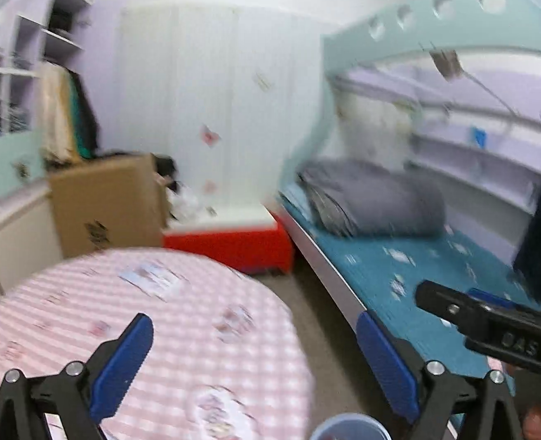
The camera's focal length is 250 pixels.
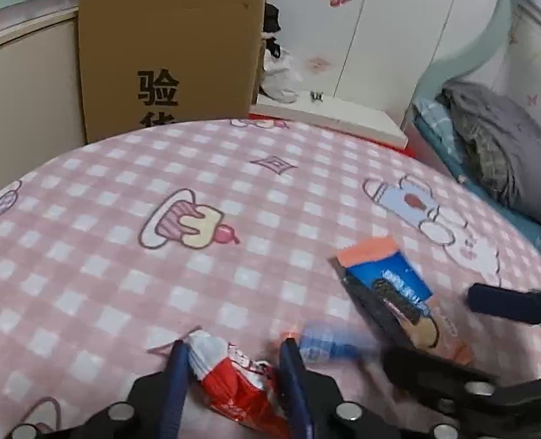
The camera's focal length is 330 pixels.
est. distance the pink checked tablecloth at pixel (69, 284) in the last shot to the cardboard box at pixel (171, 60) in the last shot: 709 mm
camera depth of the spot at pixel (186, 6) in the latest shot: 604 mm
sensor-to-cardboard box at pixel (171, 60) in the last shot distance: 694 mm
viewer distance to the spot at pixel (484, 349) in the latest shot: 157 mm
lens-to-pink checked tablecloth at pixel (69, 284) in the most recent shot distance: 134 mm
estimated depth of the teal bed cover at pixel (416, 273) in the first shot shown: 991 mm
